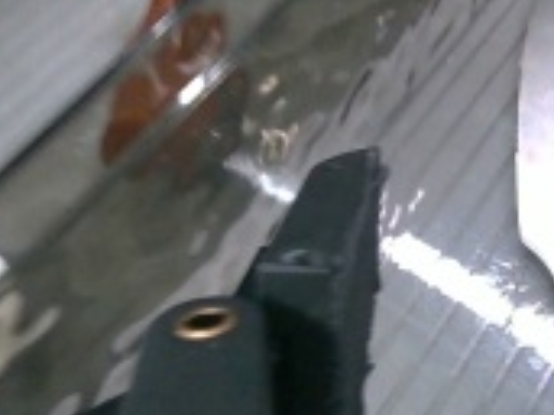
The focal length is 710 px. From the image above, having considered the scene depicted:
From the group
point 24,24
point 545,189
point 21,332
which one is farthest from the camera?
point 24,24

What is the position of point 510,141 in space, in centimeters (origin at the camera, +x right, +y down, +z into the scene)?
(7.0, -2.0, 20.3)

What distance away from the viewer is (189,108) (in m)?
0.155

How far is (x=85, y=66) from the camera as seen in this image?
0.845ft

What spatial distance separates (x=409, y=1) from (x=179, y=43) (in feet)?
0.240

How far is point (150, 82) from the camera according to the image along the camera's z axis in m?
0.153

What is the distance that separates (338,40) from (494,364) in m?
0.092

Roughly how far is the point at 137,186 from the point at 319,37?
56 millimetres

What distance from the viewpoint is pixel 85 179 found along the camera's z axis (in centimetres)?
15.1

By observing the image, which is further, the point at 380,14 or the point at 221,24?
the point at 380,14

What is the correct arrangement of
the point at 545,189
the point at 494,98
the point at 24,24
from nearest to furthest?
the point at 545,189 < the point at 494,98 < the point at 24,24

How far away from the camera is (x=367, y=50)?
0.191 meters

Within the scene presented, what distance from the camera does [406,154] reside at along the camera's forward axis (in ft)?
0.692

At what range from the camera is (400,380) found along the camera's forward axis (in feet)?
0.596

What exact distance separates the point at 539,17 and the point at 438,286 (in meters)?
0.100

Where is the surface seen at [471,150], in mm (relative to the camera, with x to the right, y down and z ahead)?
(58, -17, 205)

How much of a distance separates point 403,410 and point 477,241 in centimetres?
4.9

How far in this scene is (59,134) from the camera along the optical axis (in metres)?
0.148

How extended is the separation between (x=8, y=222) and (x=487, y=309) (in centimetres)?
11.4

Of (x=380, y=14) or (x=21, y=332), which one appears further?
(x=380, y=14)

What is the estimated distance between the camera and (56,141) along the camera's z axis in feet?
0.485

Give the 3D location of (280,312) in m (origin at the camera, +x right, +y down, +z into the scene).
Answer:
(0.001, 0.011, 0.075)
